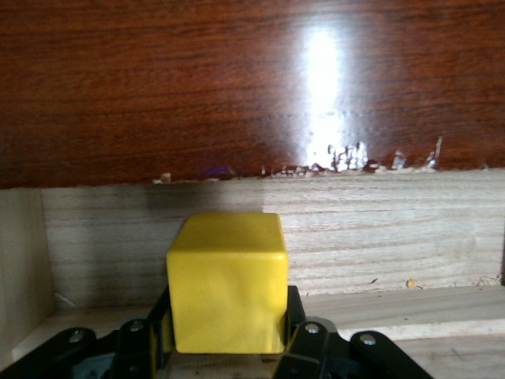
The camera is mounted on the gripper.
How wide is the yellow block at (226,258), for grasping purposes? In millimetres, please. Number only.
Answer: 48
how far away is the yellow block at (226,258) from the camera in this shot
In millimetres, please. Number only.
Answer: 122
